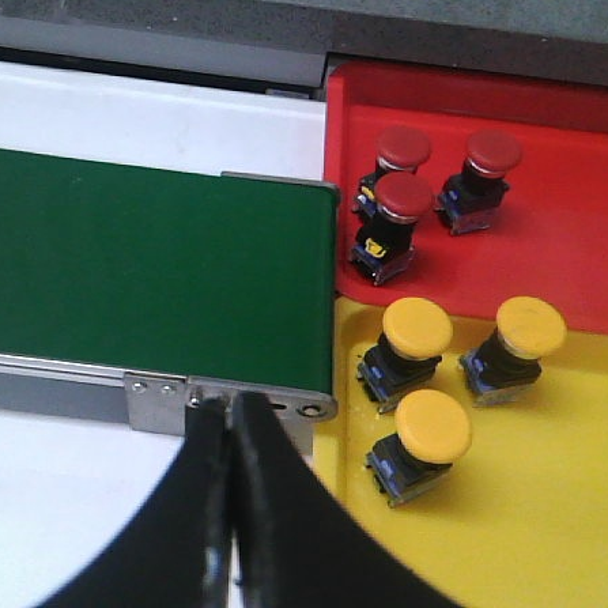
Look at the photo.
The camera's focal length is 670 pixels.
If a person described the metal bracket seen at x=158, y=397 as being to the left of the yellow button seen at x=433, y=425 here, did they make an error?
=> no
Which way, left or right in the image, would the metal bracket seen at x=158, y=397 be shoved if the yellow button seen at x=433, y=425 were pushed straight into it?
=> left
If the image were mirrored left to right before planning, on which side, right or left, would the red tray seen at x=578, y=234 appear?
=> left
